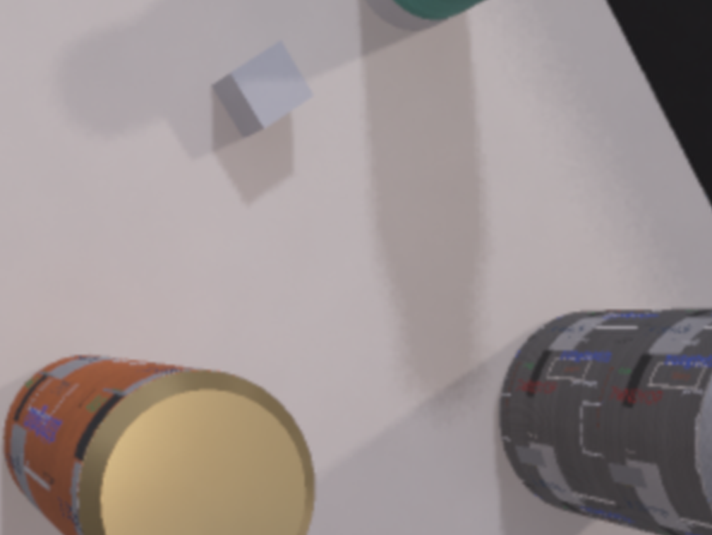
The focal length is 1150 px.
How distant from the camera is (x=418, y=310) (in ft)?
1.345

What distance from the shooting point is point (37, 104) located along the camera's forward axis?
0.357 m

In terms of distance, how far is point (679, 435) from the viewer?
331 mm

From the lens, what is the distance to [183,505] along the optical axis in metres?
0.235

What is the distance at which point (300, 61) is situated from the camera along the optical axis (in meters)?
0.396

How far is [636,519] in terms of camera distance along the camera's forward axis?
1.207 ft

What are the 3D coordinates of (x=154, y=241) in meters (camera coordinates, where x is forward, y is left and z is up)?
(0.371, 0.066, 0.009)

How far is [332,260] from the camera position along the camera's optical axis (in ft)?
1.303

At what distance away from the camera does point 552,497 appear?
0.408m

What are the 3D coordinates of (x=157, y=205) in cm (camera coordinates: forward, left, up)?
(37.2, 6.5, 2.1)
